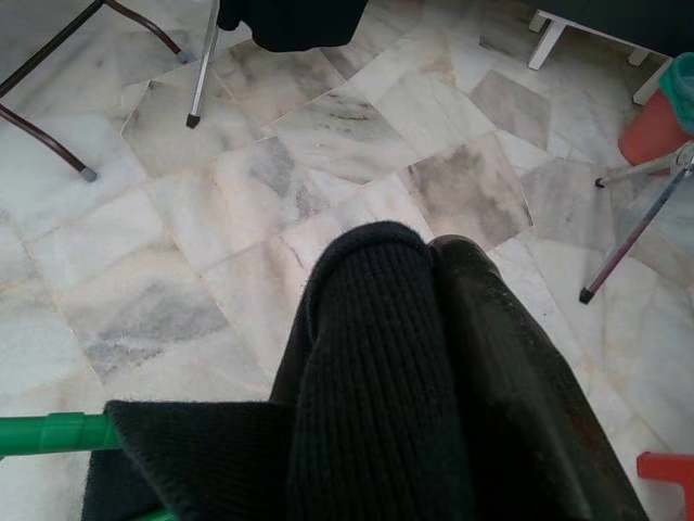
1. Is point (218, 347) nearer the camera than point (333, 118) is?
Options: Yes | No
Yes
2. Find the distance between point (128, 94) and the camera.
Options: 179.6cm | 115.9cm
115.9cm
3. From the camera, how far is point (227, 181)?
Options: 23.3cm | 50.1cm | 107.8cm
107.8cm
